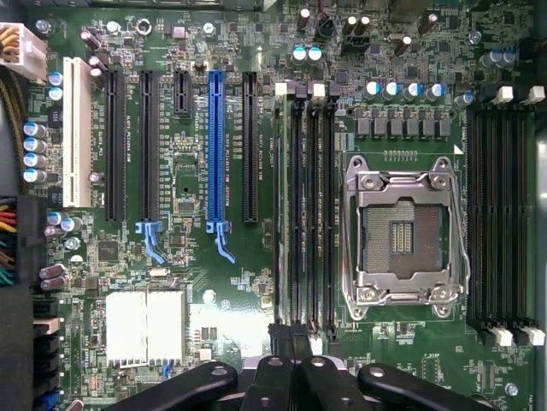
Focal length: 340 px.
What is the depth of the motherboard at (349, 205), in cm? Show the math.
Actual size ~ 30.8 cm
Edge pixels: (48, 205), (533, 205)
Size in pixels = 533 - 48 = 485 px
Distance from the camera = focal length * actual size / size in pixels = 340 * 30.8 / 485 = 21.6 cm
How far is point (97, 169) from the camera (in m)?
0.207
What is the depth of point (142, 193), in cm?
20.4
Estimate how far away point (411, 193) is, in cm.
20.8
